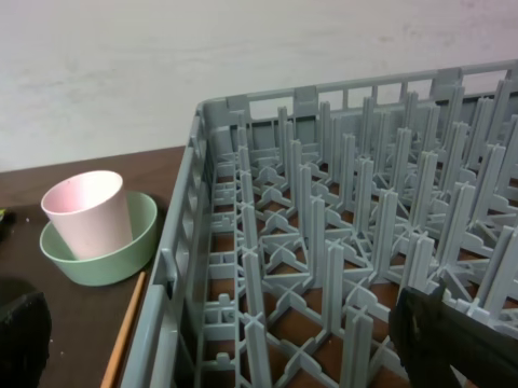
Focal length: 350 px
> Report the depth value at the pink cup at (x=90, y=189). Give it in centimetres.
Roughly 35.2 centimetres from the viewpoint.
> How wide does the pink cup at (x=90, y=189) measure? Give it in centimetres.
About 6.6 centimetres.
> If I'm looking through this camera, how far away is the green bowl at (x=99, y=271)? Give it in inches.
Roughly 12.4 inches.
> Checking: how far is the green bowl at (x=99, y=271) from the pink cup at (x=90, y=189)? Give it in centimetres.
Roughly 8.6 centimetres in a straight line.
